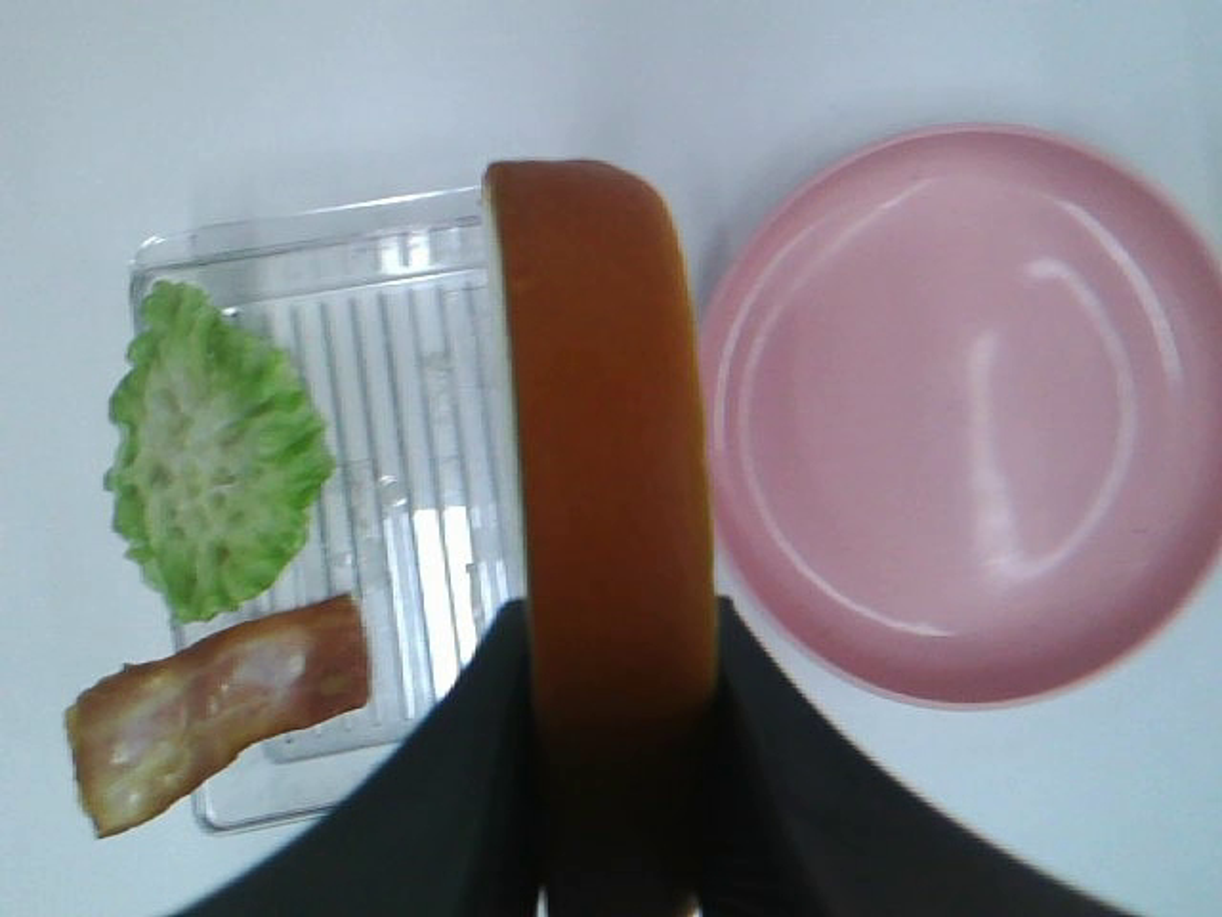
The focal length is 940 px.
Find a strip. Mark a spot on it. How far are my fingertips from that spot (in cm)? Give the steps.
Where the fingertips would meet: at (606, 664), depth: about 12.1 cm
Strip: at (159, 725), depth: about 28.6 cm
Ahead = object depth - fingertip depth = 28.6 - 12.1 = 16.5 cm
Right of the fingertips: about -13.5 cm
Down from the fingertips: about 6.1 cm
Straight-line distance = sqrt(ahead^2 + right^2 + down^2) = sqrt(16.5^2 + (-13.5)^2 + 6.1^2) = 22.2 cm
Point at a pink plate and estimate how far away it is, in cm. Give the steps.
Position in the image: (961, 358)
Opposite edges: (962, 128), (962, 702)
Apparent size = 702 - 128 = 574 px
True size: about 20.6 cm
Distance from the camera = focal length * true size / apparent size = 940 * 20.6 / 574 = 33.7 cm
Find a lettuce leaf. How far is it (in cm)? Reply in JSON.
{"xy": [218, 472], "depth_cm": 33.7}
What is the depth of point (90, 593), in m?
0.353
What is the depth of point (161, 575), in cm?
28.9
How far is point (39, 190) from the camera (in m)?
0.358
